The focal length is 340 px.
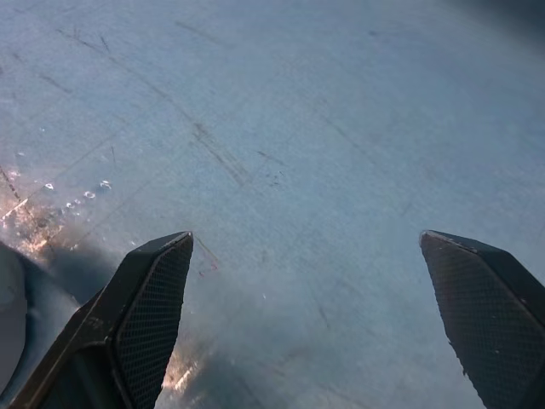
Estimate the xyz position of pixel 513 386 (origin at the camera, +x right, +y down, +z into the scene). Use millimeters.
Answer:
(48, 35, 65)

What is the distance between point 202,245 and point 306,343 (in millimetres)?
67

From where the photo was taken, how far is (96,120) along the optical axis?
0.621ft

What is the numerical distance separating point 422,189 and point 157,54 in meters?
0.19

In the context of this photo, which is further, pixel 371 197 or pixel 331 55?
pixel 331 55

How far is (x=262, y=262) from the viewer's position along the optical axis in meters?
0.16

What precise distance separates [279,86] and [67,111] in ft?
0.42

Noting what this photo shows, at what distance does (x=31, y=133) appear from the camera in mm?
179

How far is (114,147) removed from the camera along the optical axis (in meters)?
0.18

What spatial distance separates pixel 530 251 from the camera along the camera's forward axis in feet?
0.62

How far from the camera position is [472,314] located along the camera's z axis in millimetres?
79

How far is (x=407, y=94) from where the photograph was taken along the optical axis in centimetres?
23.6

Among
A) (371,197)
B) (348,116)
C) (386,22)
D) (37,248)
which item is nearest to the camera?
(37,248)

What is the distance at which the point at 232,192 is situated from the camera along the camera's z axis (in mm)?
180

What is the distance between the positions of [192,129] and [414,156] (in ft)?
0.45

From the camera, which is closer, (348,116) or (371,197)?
(371,197)

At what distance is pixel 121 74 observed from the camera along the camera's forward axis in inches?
8.17

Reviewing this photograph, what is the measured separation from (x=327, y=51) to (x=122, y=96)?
0.481 ft

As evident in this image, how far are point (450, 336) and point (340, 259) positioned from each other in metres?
0.08

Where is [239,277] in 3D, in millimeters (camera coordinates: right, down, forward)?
(-14, 34, 159)

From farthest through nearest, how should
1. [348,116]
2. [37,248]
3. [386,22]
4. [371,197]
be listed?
1. [386,22]
2. [348,116]
3. [371,197]
4. [37,248]

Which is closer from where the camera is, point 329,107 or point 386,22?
point 329,107

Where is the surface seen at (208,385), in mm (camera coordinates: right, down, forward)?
(-25, 74, 137)
